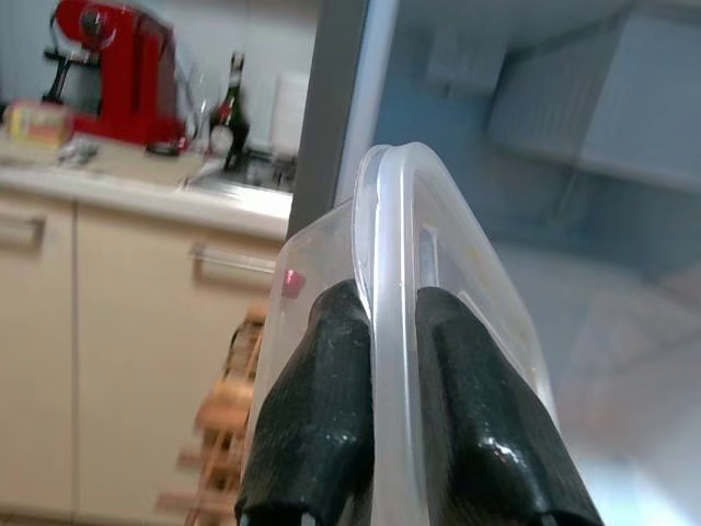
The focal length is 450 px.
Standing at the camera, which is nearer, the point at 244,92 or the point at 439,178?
the point at 439,178

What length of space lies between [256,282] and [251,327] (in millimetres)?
78

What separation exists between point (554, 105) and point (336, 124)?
22.8 centimetres

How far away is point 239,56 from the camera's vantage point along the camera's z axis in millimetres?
1068

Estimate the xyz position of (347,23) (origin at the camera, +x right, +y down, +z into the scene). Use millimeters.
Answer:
(-3, -124, 226)

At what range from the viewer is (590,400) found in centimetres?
50.3

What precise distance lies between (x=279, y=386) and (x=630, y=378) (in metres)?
0.512

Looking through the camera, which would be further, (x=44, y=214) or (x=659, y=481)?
(x=44, y=214)

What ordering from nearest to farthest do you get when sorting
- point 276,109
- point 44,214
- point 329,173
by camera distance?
point 329,173, point 44,214, point 276,109

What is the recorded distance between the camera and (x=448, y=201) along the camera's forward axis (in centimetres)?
14.6

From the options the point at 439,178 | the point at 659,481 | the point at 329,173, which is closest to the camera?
the point at 439,178

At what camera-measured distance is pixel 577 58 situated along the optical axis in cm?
34.4

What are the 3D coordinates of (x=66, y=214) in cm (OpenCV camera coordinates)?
(-47.3, -8.5, 72.5)

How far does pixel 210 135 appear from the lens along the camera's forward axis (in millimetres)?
1071

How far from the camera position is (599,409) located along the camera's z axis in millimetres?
496

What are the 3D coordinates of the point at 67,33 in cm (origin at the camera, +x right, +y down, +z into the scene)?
(-59.1, -47.9, 90.8)

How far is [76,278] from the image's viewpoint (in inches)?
29.89

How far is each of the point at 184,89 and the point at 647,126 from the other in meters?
1.053

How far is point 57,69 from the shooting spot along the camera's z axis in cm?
97.5

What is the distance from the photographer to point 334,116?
0.790 feet

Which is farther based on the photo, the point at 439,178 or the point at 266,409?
the point at 439,178

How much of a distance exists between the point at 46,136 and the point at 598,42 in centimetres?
89.9

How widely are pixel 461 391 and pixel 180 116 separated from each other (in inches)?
47.61
